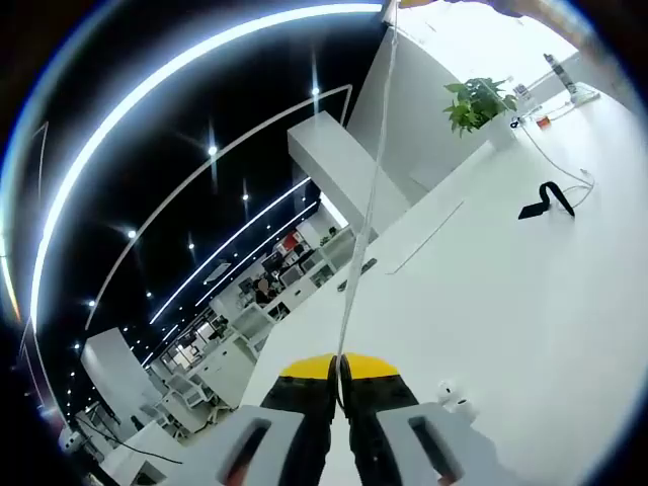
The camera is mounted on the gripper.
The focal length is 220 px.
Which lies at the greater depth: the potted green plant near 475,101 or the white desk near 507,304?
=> the potted green plant
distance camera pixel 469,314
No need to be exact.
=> 18cm
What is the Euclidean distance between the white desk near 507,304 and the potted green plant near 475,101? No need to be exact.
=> 86cm
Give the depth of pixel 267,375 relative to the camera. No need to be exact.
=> 44cm
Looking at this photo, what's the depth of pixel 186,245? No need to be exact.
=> 360cm
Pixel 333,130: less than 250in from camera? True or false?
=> true
